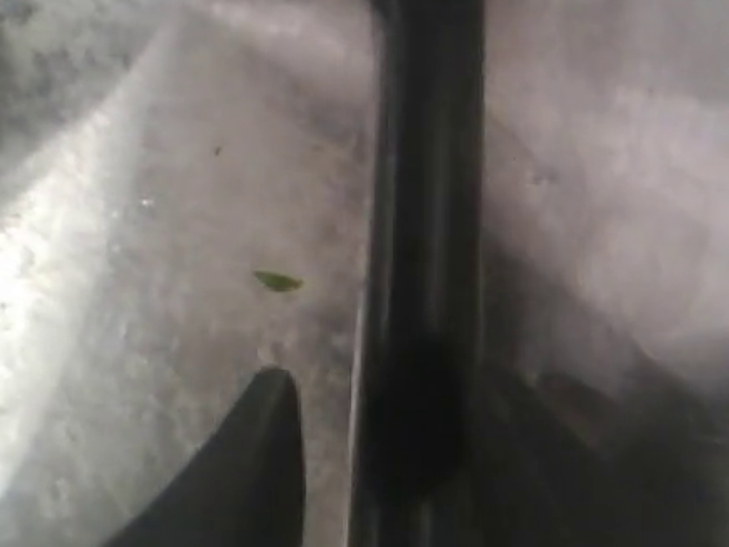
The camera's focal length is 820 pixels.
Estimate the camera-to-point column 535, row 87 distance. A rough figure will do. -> I'd estimate 0.15 m.
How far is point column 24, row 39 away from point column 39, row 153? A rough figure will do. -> Straight line: 0.02 m.
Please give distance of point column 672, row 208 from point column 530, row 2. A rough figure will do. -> Best guess: 0.05 m.
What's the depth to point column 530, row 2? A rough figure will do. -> 0.15 m.
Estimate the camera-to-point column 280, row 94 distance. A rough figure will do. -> Around 0.15 m.
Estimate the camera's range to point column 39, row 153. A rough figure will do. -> 0.15 m, roughly.
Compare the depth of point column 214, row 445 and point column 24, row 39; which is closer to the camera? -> I'd say point column 214, row 445.
